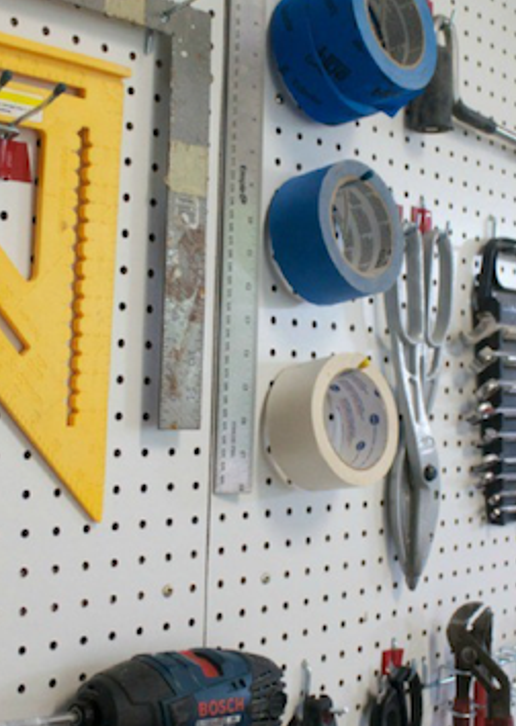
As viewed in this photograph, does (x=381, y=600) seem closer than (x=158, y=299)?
No

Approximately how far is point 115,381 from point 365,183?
1.26 feet

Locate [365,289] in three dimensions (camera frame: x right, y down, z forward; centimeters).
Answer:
(11, -8, 102)

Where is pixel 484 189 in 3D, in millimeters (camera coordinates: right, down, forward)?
(329, -254, 1379)

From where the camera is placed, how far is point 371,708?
1172mm

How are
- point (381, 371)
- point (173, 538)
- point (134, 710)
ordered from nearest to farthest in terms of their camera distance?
point (134, 710) → point (173, 538) → point (381, 371)

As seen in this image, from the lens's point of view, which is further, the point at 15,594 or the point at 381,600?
the point at 381,600

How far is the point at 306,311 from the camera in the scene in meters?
1.09

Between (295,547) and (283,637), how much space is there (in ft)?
0.32

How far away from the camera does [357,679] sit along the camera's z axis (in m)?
1.16

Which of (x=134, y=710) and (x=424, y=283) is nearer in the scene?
(x=134, y=710)

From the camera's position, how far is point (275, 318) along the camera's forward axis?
1059mm

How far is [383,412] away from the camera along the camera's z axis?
1087 mm

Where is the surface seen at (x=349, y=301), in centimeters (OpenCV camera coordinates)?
(11, -7, 113)

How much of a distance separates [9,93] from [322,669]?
2.38ft

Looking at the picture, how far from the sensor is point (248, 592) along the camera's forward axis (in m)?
1.03

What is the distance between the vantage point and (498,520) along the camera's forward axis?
1.37 m

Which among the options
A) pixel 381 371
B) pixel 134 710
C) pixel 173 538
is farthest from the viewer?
pixel 381 371

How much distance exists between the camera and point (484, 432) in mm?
1346

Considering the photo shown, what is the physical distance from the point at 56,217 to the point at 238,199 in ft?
0.77

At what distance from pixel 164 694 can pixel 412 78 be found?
68cm

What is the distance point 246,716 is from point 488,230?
802 mm

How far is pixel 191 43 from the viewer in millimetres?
939
